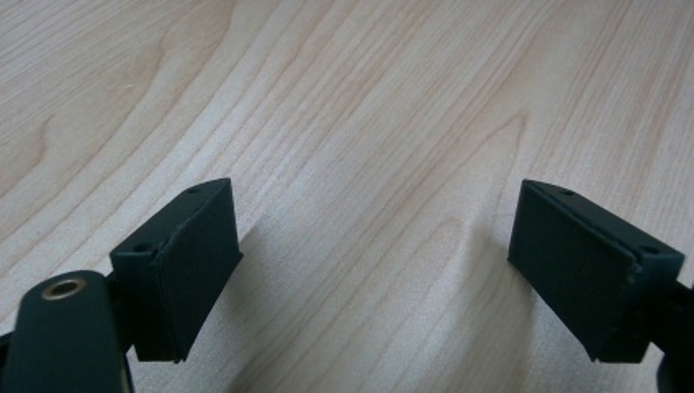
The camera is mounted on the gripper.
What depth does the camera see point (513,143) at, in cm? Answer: Point (513,143) sits about 12.0cm away.
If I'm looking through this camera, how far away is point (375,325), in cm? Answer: 9.4cm, roughly.
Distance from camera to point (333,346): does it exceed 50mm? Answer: yep
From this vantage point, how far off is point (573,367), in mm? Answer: 90mm.
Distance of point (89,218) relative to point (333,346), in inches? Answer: Close to 3.3in.
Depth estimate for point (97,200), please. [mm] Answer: Estimated at 110mm.
